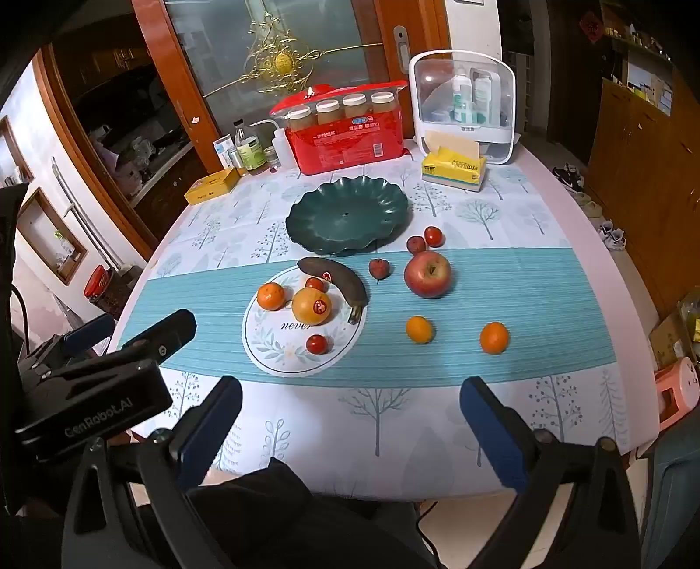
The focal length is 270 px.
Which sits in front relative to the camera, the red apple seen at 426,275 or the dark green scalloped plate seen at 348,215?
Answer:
The red apple
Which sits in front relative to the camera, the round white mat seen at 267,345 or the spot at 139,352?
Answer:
The spot at 139,352
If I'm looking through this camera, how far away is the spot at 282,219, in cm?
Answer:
56.5 cm
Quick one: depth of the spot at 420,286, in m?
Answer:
0.343 m
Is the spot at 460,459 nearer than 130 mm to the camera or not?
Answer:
No
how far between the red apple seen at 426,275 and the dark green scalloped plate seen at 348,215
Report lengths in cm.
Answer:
24.5 cm
